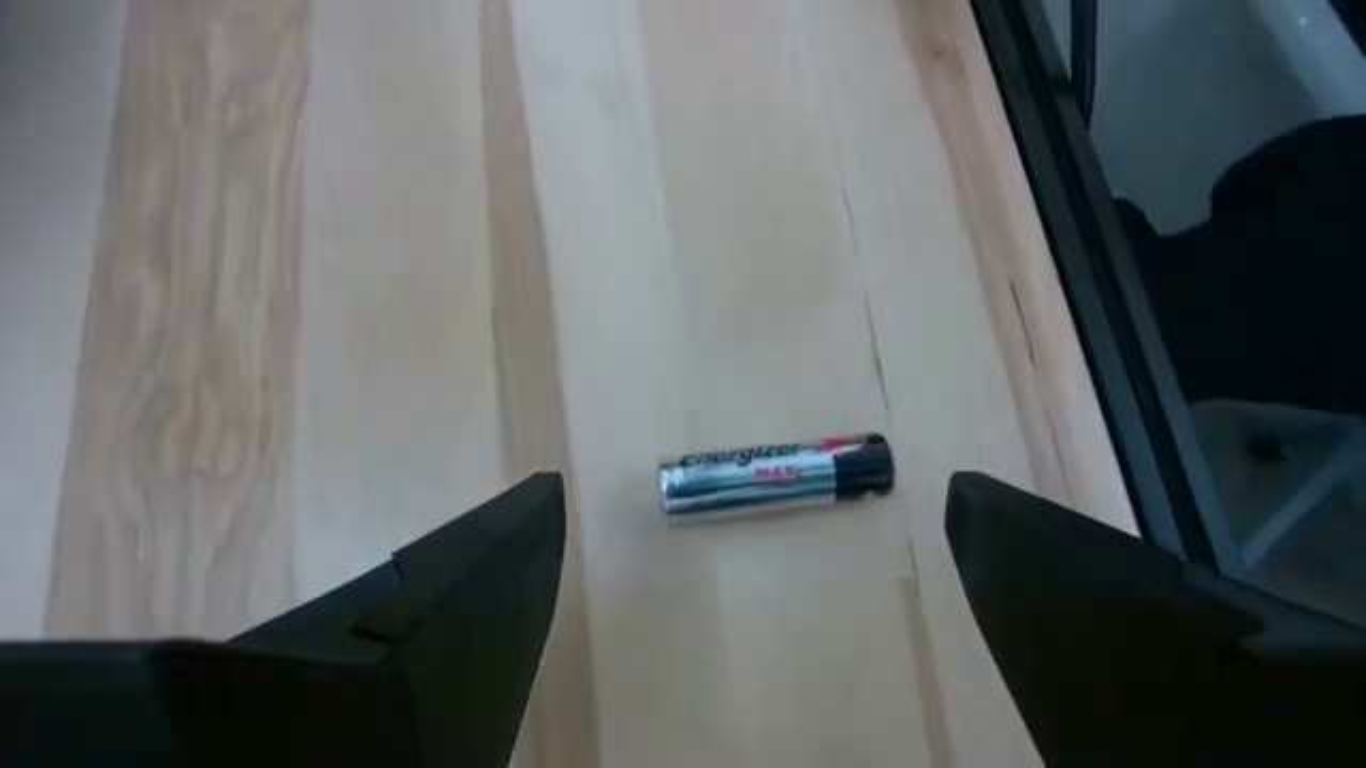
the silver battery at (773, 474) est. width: 1.3 centimeters.
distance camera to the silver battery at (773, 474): 14.5 centimeters.
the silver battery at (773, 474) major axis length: 5.0 centimeters.
